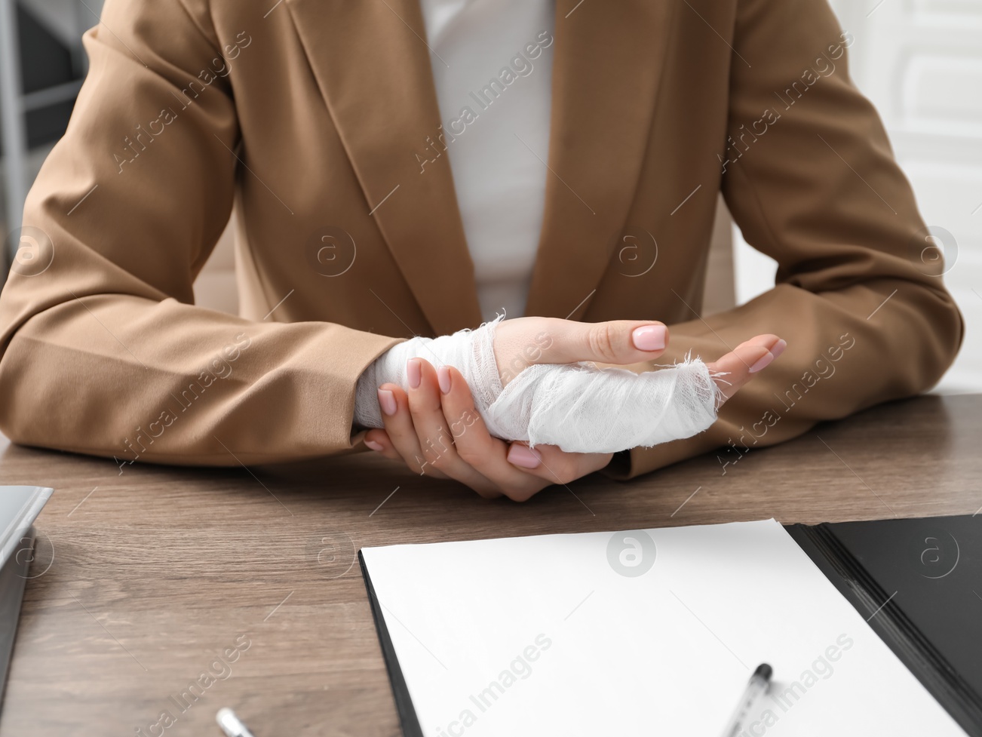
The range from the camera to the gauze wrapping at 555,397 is 67 cm.
